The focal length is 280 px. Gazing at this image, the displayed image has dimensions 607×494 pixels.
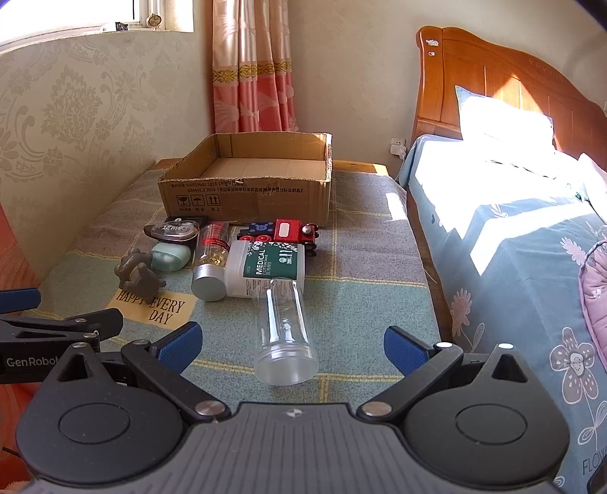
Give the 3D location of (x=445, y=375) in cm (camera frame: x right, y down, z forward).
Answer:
(4.4, 3.4, 7.0)

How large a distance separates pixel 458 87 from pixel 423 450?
1589 millimetres

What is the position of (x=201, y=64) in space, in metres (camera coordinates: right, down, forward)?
(-0.324, -0.686, 0.777)

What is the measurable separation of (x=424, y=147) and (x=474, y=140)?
0.906 ft

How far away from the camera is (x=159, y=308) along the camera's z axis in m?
0.30

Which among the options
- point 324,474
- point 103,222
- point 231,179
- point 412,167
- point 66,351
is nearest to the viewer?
point 324,474

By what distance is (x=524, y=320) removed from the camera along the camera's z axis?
448 mm

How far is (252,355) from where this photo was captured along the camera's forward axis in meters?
0.26

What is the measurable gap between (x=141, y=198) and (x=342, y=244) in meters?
0.39

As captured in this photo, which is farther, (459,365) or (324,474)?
(459,365)

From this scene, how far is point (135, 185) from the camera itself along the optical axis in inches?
21.07

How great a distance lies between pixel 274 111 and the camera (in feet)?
3.64

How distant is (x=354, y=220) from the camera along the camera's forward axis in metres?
0.43

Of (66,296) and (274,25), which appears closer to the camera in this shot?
(66,296)

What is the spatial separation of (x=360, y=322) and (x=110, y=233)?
0.41 metres

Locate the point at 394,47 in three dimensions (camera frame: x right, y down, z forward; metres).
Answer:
(0.533, -1.136, 1.116)

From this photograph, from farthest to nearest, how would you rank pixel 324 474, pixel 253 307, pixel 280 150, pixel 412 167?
pixel 412 167
pixel 280 150
pixel 253 307
pixel 324 474

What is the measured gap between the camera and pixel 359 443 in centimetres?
4.6

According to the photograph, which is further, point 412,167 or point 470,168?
point 412,167

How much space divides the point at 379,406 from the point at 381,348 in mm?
228

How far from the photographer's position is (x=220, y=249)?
319 mm

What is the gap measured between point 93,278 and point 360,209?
17.19 inches

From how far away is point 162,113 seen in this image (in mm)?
633
